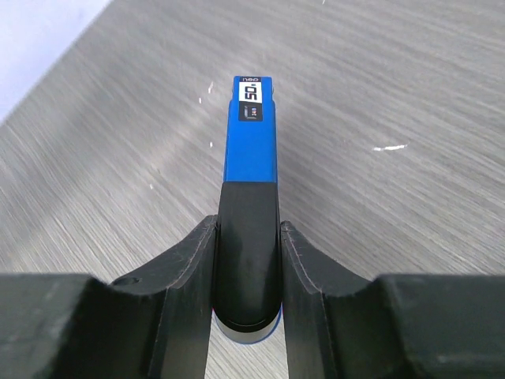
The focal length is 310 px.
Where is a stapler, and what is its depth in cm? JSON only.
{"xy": [249, 150], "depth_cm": 15.3}
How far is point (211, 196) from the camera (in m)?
0.281
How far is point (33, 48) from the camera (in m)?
0.449
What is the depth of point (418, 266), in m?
0.213
